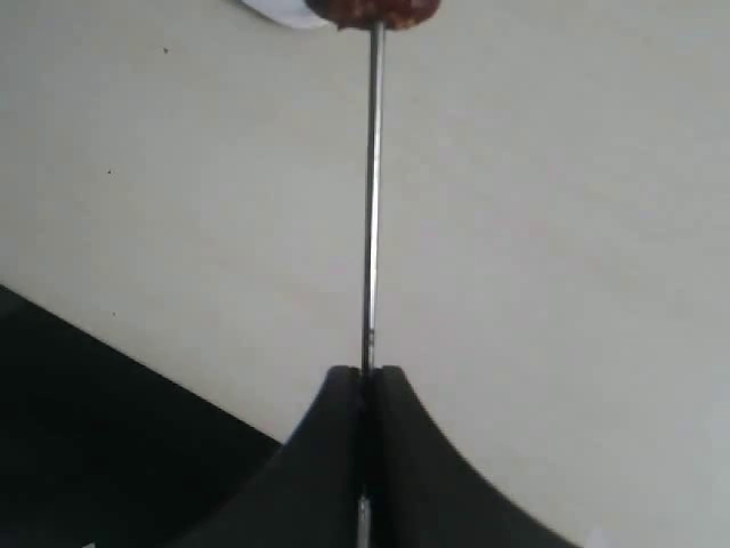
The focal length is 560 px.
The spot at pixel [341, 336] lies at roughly 31.9 centimetres from the camera.
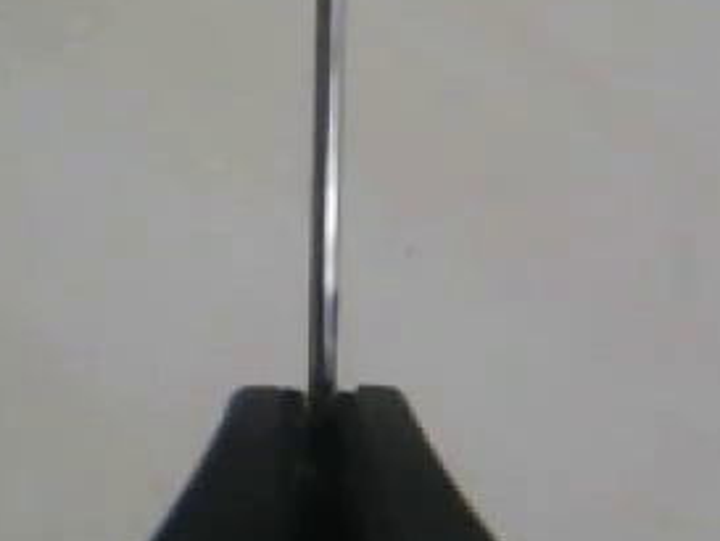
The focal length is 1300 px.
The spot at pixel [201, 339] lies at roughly 25.1 centimetres from the camera.
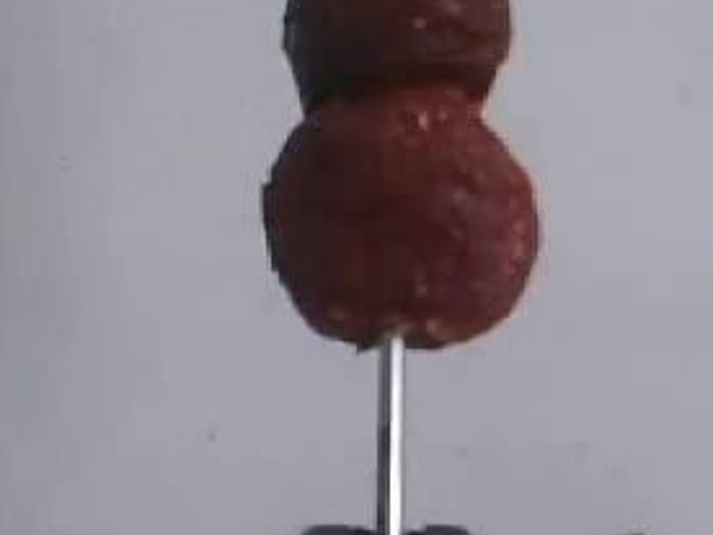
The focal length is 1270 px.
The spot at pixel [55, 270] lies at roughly 21.7 centimetres from the camera.
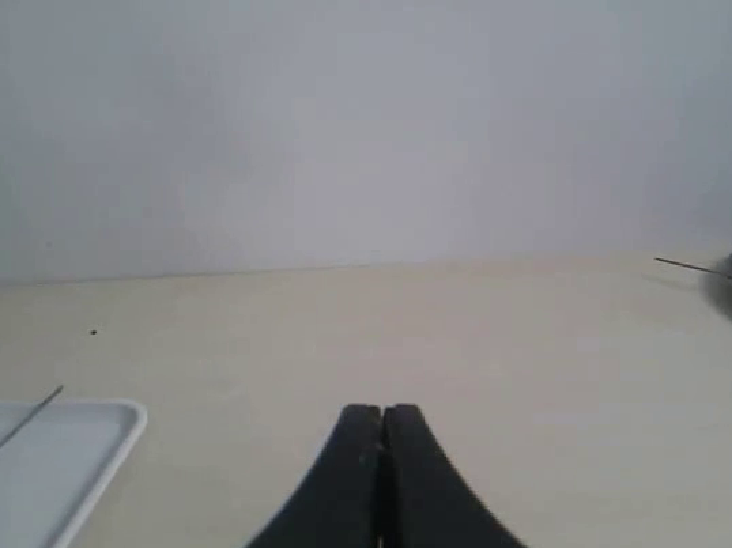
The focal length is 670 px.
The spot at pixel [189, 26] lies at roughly 60.1 centimetres from the camera.
